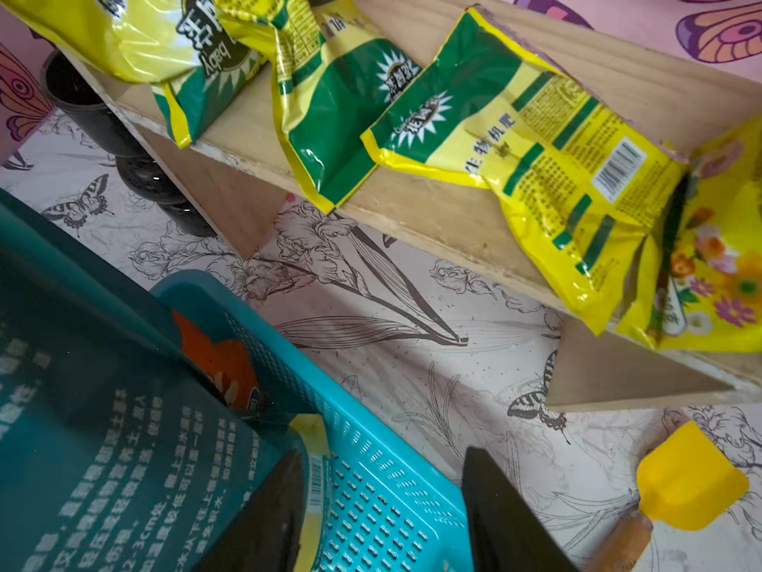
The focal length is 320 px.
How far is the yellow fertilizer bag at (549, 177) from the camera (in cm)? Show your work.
True span: about 14.1 cm
Edges: (419, 75), (638, 247)
Span in pixels = sqrt((638 - 419)^2 + (247 - 75)^2) = 278 px
Depth = focal length * true span / span in pixels = 320 * 14.1 / 278 = 16.2 cm
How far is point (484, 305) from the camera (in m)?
0.39
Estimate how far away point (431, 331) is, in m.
0.37
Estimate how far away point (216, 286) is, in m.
0.27
